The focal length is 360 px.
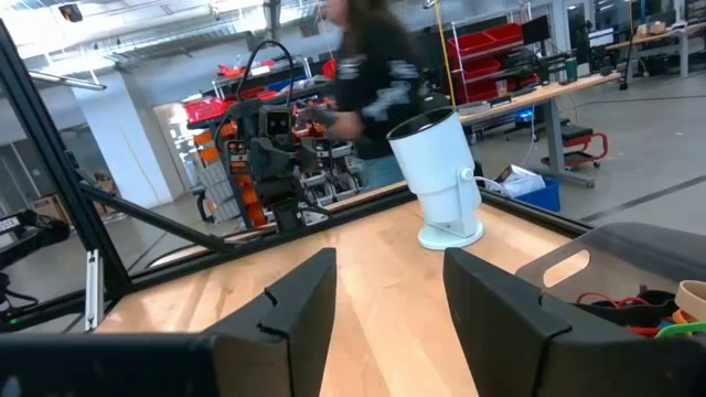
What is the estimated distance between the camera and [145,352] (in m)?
0.035

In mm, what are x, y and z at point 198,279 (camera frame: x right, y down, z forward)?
(-304, 153, 688)

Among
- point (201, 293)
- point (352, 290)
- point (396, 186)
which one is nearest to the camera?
point (352, 290)

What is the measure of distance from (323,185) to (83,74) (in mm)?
4426

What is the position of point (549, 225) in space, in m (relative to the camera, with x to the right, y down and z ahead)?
(0.278, 0.035, 0.504)

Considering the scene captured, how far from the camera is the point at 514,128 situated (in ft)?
15.530

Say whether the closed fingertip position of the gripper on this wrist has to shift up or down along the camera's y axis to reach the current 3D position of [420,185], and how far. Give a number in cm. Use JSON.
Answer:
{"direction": "up", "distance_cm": 4.0}

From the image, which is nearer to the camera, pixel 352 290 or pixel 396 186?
pixel 352 290

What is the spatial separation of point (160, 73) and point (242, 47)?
3.844ft

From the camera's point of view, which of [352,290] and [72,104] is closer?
[352,290]

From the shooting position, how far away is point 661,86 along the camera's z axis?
4.859 meters

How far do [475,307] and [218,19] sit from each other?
534.0 cm

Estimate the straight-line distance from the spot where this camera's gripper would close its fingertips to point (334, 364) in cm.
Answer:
29.5

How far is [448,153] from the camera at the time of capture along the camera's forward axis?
485 millimetres

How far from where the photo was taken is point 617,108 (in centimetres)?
461.4

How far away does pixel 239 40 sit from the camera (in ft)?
15.991

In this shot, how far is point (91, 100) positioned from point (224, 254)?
18.086 ft

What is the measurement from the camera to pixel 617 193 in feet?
7.872

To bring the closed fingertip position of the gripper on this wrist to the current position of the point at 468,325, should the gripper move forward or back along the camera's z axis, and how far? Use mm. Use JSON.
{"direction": "back", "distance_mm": 21}

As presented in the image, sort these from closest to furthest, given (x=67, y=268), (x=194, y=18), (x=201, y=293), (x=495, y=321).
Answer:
(x=495, y=321) < (x=201, y=293) < (x=67, y=268) < (x=194, y=18)

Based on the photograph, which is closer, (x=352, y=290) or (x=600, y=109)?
(x=352, y=290)

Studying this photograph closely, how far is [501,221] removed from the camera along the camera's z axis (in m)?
0.572

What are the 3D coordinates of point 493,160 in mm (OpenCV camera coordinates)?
(1443, -419, 3690)

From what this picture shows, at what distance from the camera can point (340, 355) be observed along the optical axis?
373 mm

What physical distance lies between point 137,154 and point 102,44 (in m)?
1.463

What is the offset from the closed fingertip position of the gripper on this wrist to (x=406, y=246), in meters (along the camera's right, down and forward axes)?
(0.074, 0.056, 0.470)
